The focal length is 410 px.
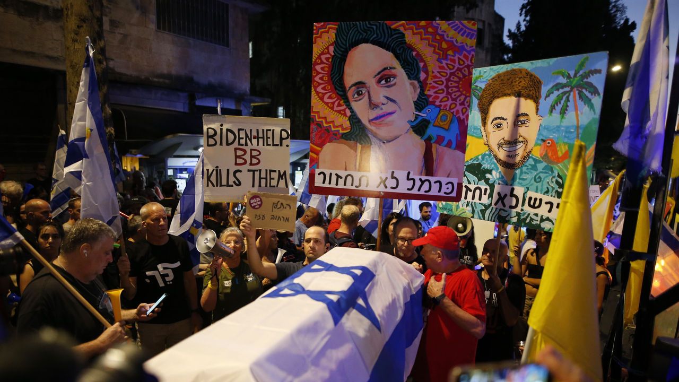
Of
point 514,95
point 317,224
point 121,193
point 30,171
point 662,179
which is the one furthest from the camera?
point 30,171

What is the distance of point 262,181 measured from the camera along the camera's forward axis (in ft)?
13.9

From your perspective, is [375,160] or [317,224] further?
[317,224]

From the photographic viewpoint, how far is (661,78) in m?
2.99

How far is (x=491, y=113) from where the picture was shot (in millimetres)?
4117

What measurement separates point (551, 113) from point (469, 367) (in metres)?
3.12

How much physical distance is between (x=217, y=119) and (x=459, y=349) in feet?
10.0

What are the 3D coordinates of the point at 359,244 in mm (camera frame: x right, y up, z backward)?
(267, -717, -5527)

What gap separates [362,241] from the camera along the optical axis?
6.23 metres

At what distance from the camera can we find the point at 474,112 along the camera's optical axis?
4.32 metres

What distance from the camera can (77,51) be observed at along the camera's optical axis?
247 inches

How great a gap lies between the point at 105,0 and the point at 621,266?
51.6 feet

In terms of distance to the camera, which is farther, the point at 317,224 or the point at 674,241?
the point at 317,224

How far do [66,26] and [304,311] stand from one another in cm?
671

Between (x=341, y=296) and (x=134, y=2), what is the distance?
51.2 feet

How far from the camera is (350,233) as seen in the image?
5484 millimetres

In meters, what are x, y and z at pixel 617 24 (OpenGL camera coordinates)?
(18.21, 10.94, -26.97)

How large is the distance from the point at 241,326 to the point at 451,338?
6.25ft

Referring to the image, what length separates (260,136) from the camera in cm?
422

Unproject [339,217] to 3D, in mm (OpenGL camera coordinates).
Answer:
(-4, -425, -6656)

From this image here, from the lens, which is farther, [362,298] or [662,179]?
[662,179]

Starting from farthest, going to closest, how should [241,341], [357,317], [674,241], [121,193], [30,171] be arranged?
[30,171], [121,193], [674,241], [357,317], [241,341]

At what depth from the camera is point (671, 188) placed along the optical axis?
4824 mm
